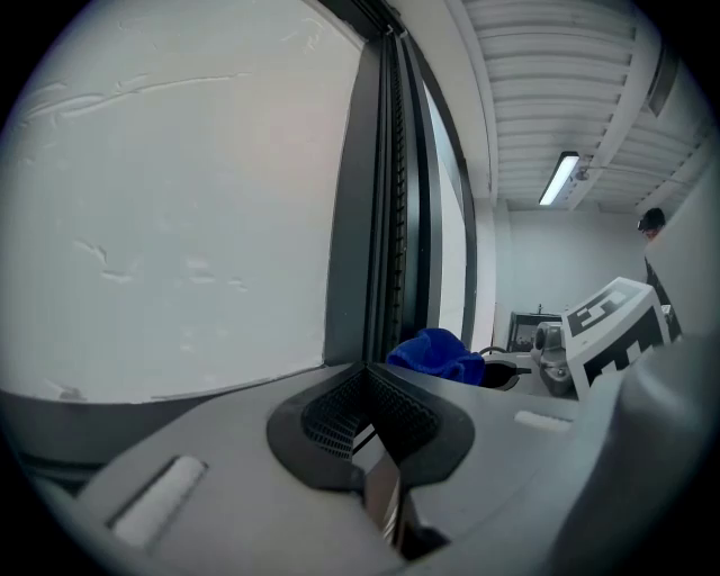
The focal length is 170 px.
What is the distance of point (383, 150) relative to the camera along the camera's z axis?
0.509 ft

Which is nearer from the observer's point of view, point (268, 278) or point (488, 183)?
point (268, 278)

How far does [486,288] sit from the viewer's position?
6.630 feet

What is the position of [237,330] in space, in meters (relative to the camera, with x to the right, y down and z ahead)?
(-0.096, 0.035, 0.112)

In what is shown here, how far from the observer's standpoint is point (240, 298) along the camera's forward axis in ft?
0.374

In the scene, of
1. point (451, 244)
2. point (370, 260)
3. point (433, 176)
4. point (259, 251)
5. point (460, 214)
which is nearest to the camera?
point (259, 251)

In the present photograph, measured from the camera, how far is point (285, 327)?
14.5cm

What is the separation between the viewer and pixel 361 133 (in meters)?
0.172

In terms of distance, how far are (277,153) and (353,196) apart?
0.087 m

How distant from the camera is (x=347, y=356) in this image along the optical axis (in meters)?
0.160

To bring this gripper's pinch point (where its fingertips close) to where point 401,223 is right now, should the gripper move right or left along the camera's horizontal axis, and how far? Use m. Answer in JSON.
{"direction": "right", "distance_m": 0.028}

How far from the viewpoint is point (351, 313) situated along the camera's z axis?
16.0 cm

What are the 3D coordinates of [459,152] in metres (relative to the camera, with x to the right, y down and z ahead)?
(1.019, -1.384, 1.365)

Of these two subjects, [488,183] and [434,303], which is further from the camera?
[488,183]

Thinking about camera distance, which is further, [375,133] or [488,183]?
[488,183]

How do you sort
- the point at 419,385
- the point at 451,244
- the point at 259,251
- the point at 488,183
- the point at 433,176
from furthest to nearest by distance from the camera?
1. the point at 488,183
2. the point at 451,244
3. the point at 433,176
4. the point at 259,251
5. the point at 419,385

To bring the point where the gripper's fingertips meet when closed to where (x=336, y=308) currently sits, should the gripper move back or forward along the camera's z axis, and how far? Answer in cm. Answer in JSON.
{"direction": "forward", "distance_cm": 6.1}

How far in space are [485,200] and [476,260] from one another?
3.390 ft

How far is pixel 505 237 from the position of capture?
2.237m

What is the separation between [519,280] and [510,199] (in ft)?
4.589

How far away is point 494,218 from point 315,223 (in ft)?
10.452

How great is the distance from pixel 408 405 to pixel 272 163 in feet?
0.658

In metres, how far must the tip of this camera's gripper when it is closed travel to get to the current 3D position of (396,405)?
0.040

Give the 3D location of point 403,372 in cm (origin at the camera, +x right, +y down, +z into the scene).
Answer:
(2.4, 5.0, 8.9)

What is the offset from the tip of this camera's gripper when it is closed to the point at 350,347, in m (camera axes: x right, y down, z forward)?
(-0.019, 0.007, 0.049)

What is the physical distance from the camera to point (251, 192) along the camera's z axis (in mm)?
114

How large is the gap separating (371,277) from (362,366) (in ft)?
0.260
